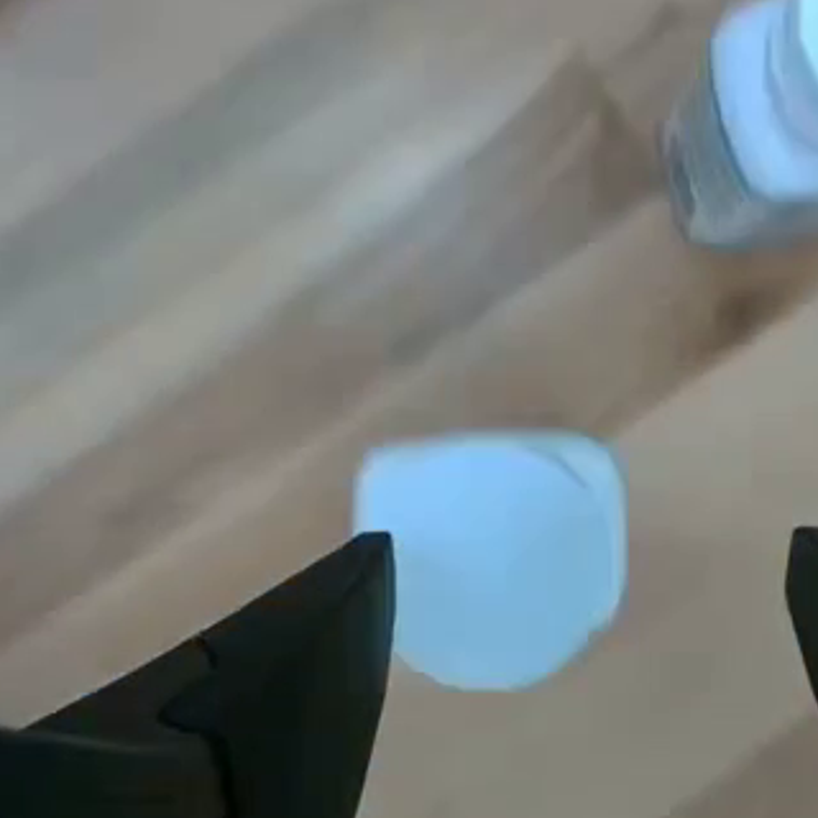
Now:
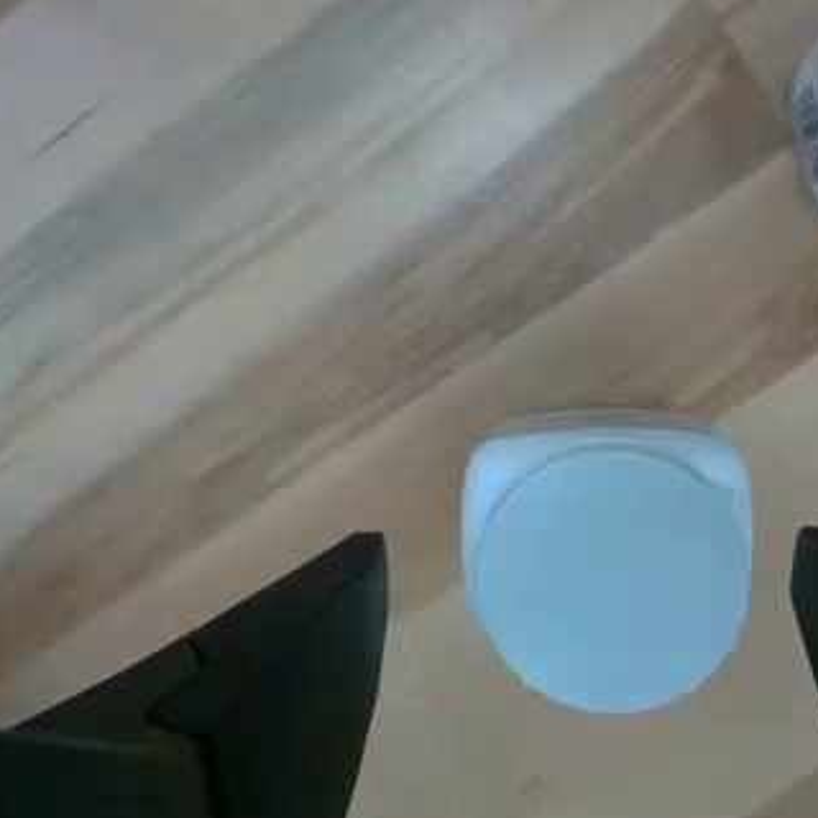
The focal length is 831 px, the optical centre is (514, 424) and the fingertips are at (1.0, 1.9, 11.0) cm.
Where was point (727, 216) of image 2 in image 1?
[609, 252]
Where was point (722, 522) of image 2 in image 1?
[597, 530]
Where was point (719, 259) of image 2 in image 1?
[605, 292]
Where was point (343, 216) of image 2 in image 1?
[256, 255]
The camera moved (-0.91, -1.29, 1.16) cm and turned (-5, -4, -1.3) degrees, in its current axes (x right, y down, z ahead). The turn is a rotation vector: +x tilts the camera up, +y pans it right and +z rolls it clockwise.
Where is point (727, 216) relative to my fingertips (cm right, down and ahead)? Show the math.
Same point in image 1: (609, 252)
Lens distortion: small
Without the rotation = (609, 252) rotated by (5, 4, 1.3) degrees = (676, 175)
Parallax in x = 676 - 727 = -51 px
Pixels from centre = 676 - 514 = 162 px
Depth = (focal length · move right - pixels from centre · move ahead) / parallax = (831 · (-0.91) - 162 · 1.16) / (-51) = (-756.21 - 187.92) / (-51) = -944.13 / (-51) = 18.5 cm
Right of the camera = (x - centre x) · depth / focal length = (727 - 514) · 18.5 / 831 = 4.7 cm
Down from the camera = (y - centre y) · depth / focal length = (216 - 424) · 18.5 / 831 = -4.6 cm
From the fingertips = (right, down, depth) - fingertips = (4.7, -4.6, 18.5) - (1.0, 1.9, 11.0) = (3.7, -6.5, 7.5) cm
Would the fingertips close on that exact spot? no
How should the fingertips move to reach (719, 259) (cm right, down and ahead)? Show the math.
Same point in image 1: (605, 292)
Lens distortion: small
Without the rotation = (605, 292) rotated by (5, 4, 1.3) degrees = (670, 217)
Parallax in x = 670 - 719 = -49 px
Pixels from centre = 670 - 514 = 156 px
Depth = (focal length · move right - pixels from centre · move ahead) / parallax = (831 · (-0.91) - 156 · 1.16) / (-49) = (-756.21 - 180.96) / (-49) = -937.17 / (-49) = 19.1 cm
Right of the camera = (x - centre x) · depth / focal length = (719 - 514) · 19.1 / 831 = 4.7 cm
Down from the camera = (y - centre y) · depth / focal length = (259 - 424) · 19.1 / 831 = -3.8 cm
From the fingertips = (right, down, depth) - fingertips = (4.7, -3.8, 19.1) - (1.0, 1.9, 11.0) = (3.7, -5.7, 8.1) cm
Would the fingertips close on that exact spot? no
